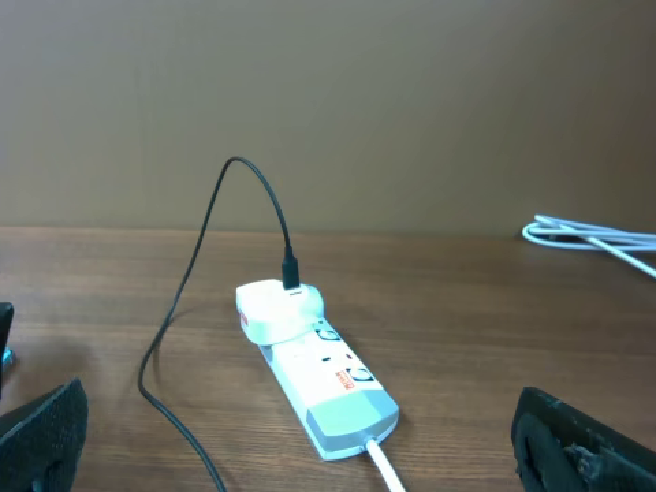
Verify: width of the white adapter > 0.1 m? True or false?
false
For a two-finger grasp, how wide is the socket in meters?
0.065 m
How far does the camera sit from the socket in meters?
0.344 m
